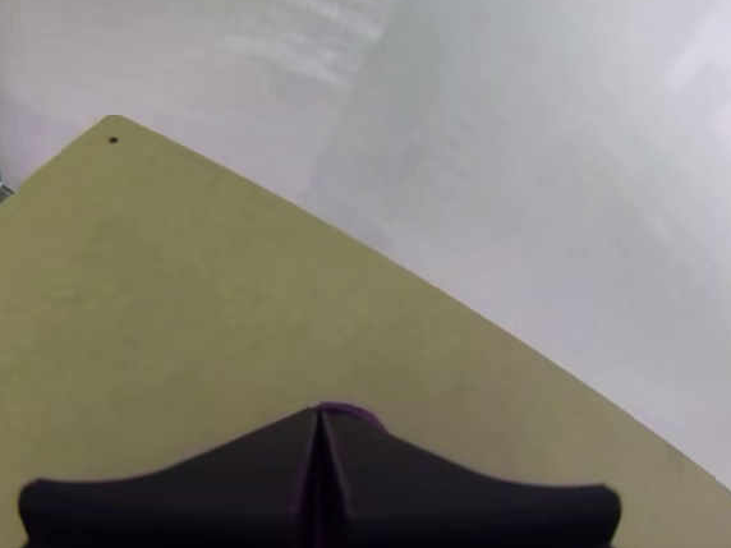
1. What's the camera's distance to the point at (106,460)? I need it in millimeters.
158 millimeters
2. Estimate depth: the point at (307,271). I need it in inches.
10.6 inches
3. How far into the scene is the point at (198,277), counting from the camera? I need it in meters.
0.233 meters
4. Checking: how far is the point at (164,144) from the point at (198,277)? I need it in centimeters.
11.7 centimeters
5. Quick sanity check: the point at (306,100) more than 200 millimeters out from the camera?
Yes
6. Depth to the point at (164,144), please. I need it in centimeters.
28.1 centimeters
